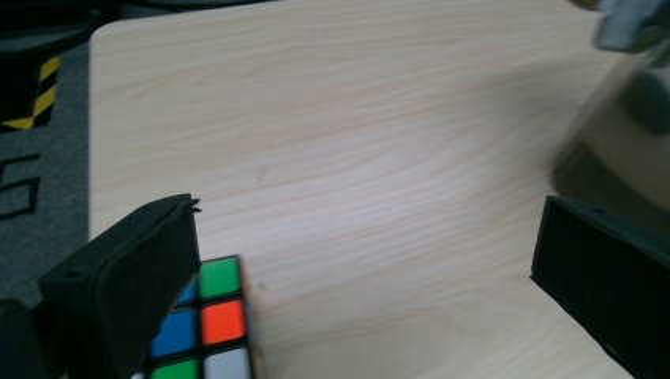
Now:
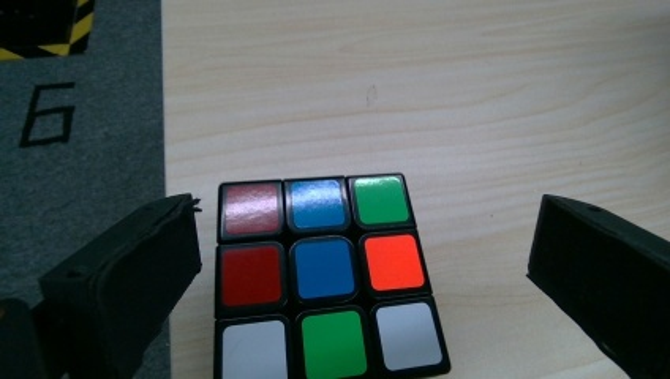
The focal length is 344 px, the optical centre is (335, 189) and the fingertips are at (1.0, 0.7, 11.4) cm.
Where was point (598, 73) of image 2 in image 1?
[452, 129]
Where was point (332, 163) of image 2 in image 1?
[227, 235]
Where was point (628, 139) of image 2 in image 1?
[471, 183]
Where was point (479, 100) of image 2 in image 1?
[352, 165]
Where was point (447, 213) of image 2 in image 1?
[319, 266]
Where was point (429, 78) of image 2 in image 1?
[311, 151]
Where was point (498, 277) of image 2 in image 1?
[357, 313]
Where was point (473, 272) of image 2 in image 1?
[337, 311]
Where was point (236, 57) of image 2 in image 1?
[152, 153]
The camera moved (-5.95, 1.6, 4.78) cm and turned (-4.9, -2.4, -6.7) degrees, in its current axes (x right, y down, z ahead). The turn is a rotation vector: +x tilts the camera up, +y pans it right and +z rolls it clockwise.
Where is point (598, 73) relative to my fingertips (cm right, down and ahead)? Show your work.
Same point in image 1: (452, 129)
Lens distortion: small
With the camera's turn undone = (452, 129) rotated by (4.9, 2.4, 6.7) degrees = (479, 113)
Parallax in x = 479 - 598 = -119 px
Pixels from centre = 479 - 335 = 144 px
Depth = (focal length * move right - pixels from centre * move ahead) / parallax = (344 * (-5.95) - 144 * 4.78) / (-119) = (-2046.8 - 688.32) / (-119) = -2735.12 / (-119) = 23.0 cm
Right of the camera ~ 17.8 cm
Down from the camera ~ -7.9 cm
From the fingertips = (right, down, depth) - fingertips = (17.8, -7.9, 23.0) - (1.0, 0.7, 11.4) = (16.8, -8.6, 11.6) cm
Would closing now pinch that exact spot? no
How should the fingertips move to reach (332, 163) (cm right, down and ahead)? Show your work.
Same point in image 1: (227, 235)
Lens distortion: small
With the camera's turn undone = (227, 235) rotated by (4.9, 2.4, 6.7) degrees = (240, 193)
Parallax in x = 240 - 332 = -92 px
Pixels from centre = 240 - 335 = -95 px
Depth = (focal length * move right - pixels from centre * move ahead) / parallax = (344 * (-5.95) - (-95) * 4.78) / (-92) = (-2046.8 - (-454.1)) / (-92) = -1592.7 / (-92) = 17.3 cm
Right of the camera = (x - centre x) * depth / focal length = (332 - 335) * 17.3 / 344 = -0.2 cm
Down from the camera = (y - centre y) * depth / focal length = (163 - 189) * 17.3 / 344 = -1.3 cm
From the fingertips = (right, down, depth) - fingertips = (-0.2, -1.3, 17.3) - (1.0, 0.7, 11.4) = (-1.2, -2.0, 5.9) cm
Would closing now pinch that exact spot? no
